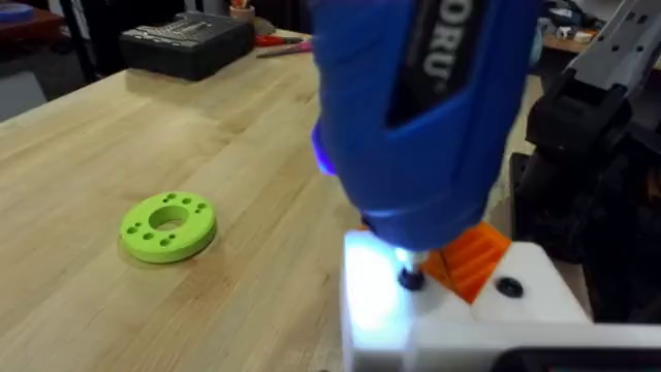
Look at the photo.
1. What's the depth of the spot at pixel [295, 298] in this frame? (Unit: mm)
About 336 millimeters
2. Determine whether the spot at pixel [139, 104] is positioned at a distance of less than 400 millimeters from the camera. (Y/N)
N
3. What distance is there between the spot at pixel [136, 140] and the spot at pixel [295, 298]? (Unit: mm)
About 344 millimeters
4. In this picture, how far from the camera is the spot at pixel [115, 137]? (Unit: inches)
About 20.6 inches
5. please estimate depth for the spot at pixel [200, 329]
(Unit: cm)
About 30.7 centimeters
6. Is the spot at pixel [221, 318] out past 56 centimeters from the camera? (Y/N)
N
